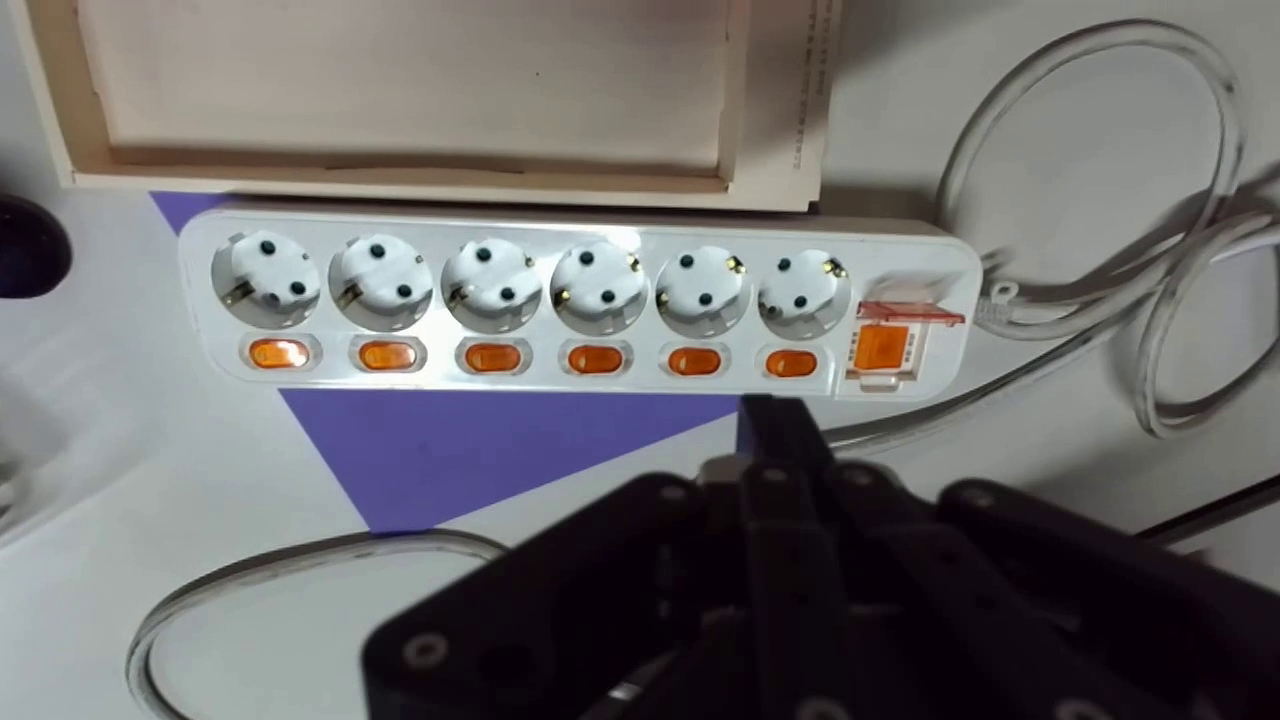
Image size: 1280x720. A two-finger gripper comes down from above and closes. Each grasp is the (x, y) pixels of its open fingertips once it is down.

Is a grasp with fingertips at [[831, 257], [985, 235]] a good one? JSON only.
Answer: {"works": false, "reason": "misses"}

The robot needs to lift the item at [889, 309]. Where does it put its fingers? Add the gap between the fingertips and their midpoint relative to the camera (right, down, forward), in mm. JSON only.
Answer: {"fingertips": [[901, 340], [904, 276]], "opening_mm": 29, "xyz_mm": [107, -22, 302]}

